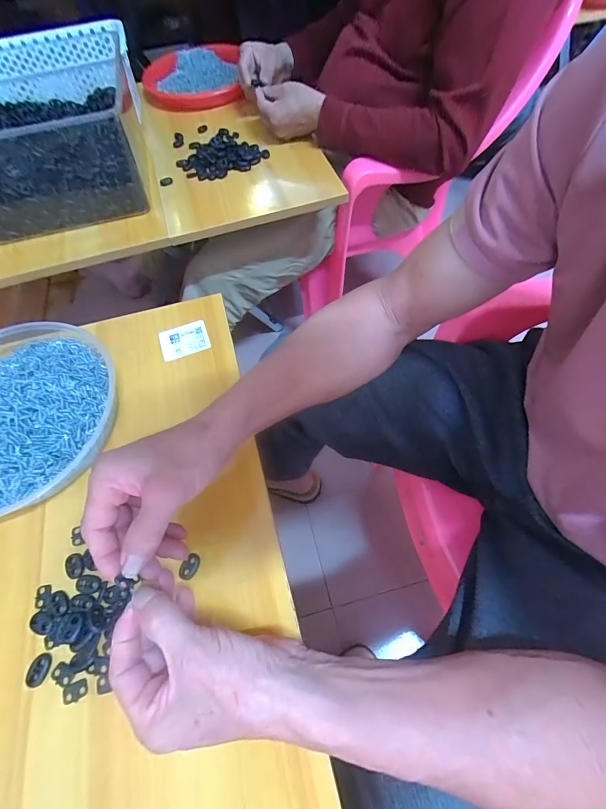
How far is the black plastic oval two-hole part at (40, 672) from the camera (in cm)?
28.3
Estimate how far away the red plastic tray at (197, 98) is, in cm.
73.2
